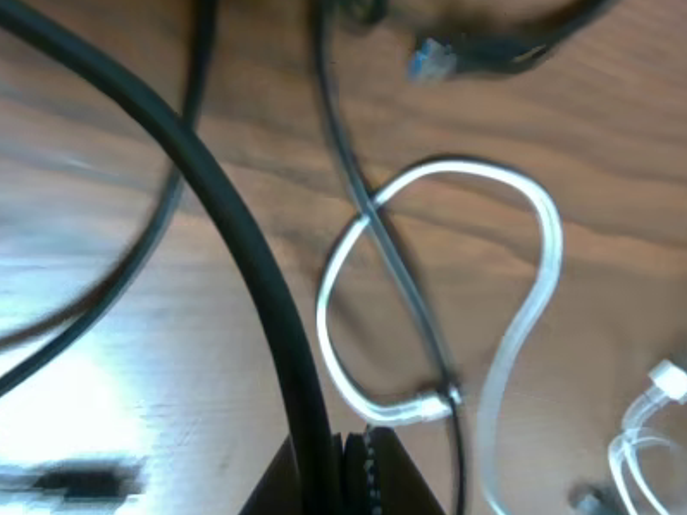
[request] the depth at the spot at (429, 109) in centimeters? Just the number.
[reply] 18.1
[request] What's the distance from my viewpoint to the spot at (672, 143) in centimeters? Just the number.
[reply] 23.9
[request] At what distance from the camera does the spot at (76, 438) appear in centimeters? Just the number.
[reply] 16.6
[request] The spot at (395, 459) is how far from the camera in centimeters? Just the number.
[reply] 7.9
[request] So how far away from us is the spot at (262, 428) in this picture in centimeters? Just the number.
[reply] 19.4
